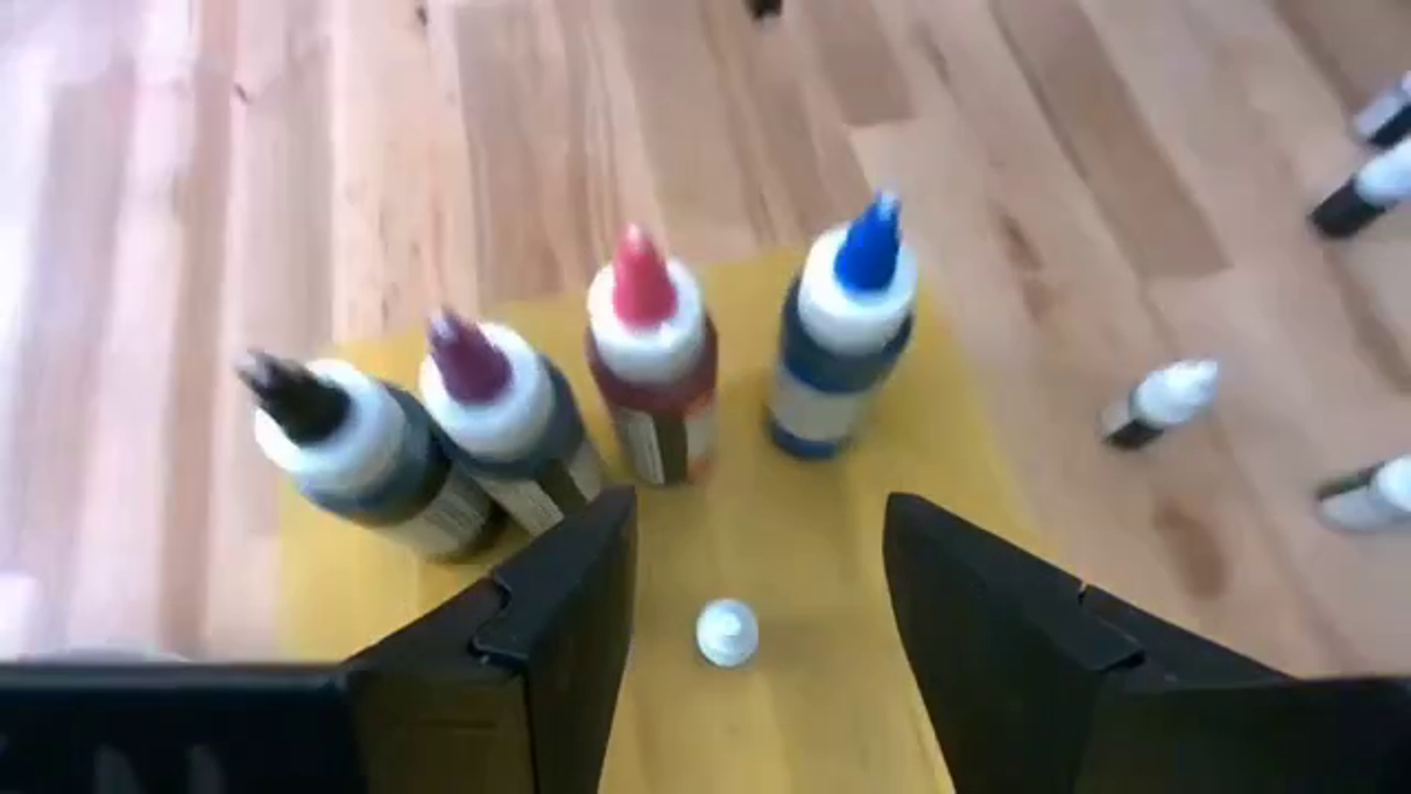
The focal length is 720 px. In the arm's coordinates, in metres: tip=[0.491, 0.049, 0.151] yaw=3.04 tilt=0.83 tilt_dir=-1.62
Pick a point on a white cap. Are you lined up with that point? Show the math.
White cap: at (728, 627)
Going straight down, the gripper lands at: (767, 656)
Error right in the image ≈ -0.011 m
Error up in the image ≈ 0.002 m
Image right, in the arm's axes = (cos(yaw), sin(yaw)) = (cos(3.04), sin(3.04)) = (-0.995, 0.101)
Image up, in the arm's axes = (-sin(yaw), cos(yaw)) = (-0.101, -0.995)
Move = error right · image right + error up · image up = -0.011 · (-0.995, 0.101) + 0.002 · (-0.101, -0.995) = (0.011, -0.003) m
Target = tip + move = (0.491, 0.049) + (0.011, -0.003) = (0.502, 0.046) m
Distance to move = √(0.011² + (-0.003)²) = 0.011 m
Lined up (within 0.02 m)? 0.011 < 0.02, so yes
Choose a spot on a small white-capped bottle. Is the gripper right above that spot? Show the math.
Small white-capped bottle: at (1173, 395)
Going straight down, the gripper lands at: (767, 656)
Error right in the image ≈ 0.128 m
Error up in the image ≈ 0.071 m
Image right, in the arm's axes = (cos(yaw), sin(yaw)) = (cos(3.04), sin(3.04)) = (-0.995, 0.101)
Image up, in the arm's axes = (-sin(yaw), cos(yaw)) = (-0.101, -0.995)
Move = error right · image right + error up · image up = 0.128 · (-0.995, 0.101) + 0.071 · (-0.101, -0.995) = (-0.135, -0.058) m
Target = tip + move = (0.491, 0.049) + (-0.135, -0.058) = (0.356, -0.009) m
Distance to move = √((-0.135)² + (-0.058)²) = 0.147 m
Lined up (within 0.02 m)? 0.147 ≥ 0.02, so no
